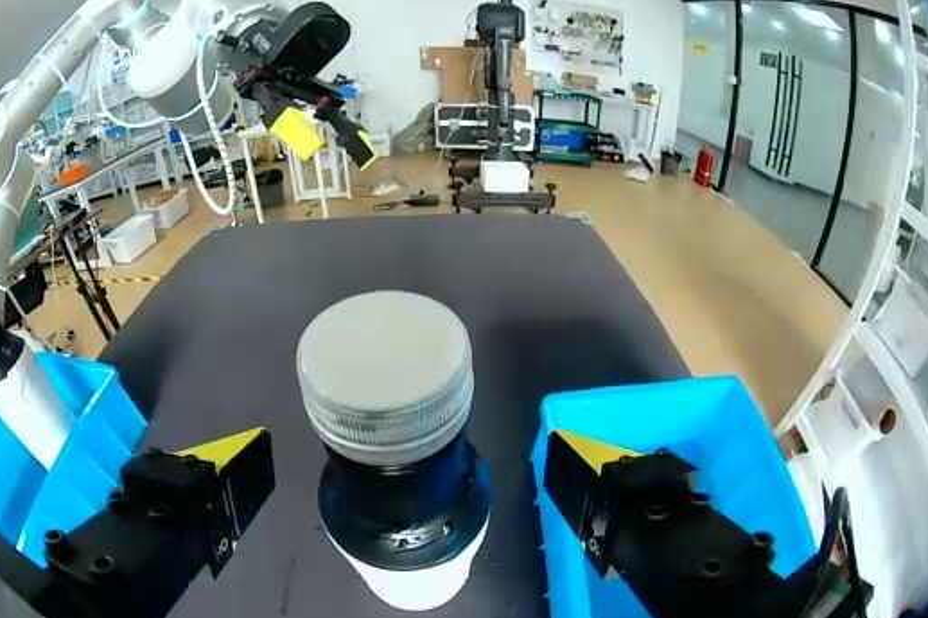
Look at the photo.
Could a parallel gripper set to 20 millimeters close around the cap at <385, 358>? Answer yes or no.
no

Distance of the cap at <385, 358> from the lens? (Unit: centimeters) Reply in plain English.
The cap at <385, 358> is at a depth of 8.0 centimeters.

